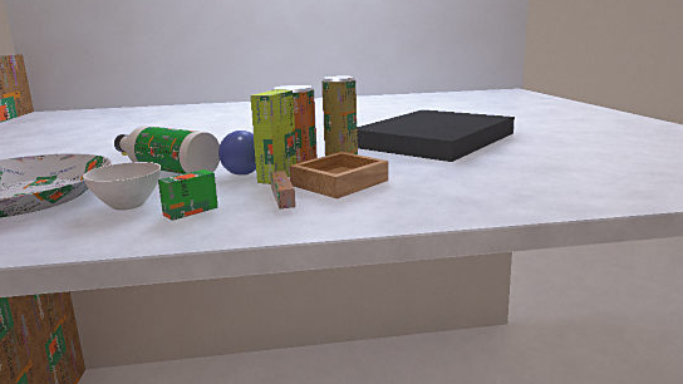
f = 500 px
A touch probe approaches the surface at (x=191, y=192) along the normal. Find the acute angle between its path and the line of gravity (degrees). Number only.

90

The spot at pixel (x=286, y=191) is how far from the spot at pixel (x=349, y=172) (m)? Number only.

0.090

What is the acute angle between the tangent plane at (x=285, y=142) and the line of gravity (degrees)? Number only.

0

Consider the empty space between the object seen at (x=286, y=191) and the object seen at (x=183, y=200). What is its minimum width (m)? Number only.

0.070

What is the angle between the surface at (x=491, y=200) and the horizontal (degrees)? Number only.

0

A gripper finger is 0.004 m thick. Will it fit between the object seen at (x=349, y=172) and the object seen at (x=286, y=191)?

yes

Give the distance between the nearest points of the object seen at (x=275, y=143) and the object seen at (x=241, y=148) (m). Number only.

0.013

